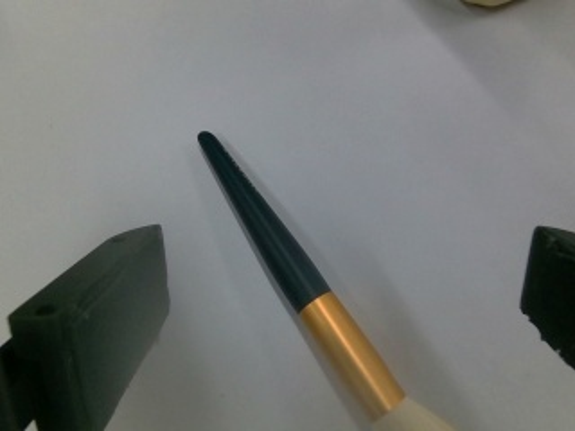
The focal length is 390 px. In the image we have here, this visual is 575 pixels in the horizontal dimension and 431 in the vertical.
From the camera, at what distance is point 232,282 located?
0.560 ft

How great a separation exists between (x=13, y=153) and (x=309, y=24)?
0.17 m

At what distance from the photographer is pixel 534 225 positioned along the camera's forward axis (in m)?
0.17

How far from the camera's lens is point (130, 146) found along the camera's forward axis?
0.664 feet

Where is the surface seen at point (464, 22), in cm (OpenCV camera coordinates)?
(9.9, -10.8, 21.1)

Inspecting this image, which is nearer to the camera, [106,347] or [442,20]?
[106,347]

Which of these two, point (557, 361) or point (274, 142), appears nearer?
point (557, 361)

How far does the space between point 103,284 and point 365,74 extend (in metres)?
0.18

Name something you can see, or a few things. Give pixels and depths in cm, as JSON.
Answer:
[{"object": "brush", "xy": [288, 261], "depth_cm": 15.8}]

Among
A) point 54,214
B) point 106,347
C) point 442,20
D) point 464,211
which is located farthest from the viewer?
point 442,20

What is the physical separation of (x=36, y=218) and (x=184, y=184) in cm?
7.2

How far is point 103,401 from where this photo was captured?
0.07m

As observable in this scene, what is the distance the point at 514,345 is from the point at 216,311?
0.12m

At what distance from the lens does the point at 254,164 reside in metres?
0.19

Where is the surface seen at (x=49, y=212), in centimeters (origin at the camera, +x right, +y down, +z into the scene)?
(-11.4, -0.1, 19.2)

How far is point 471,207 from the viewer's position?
172mm

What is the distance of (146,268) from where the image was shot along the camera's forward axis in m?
0.08

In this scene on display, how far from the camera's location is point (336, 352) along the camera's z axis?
14.2cm
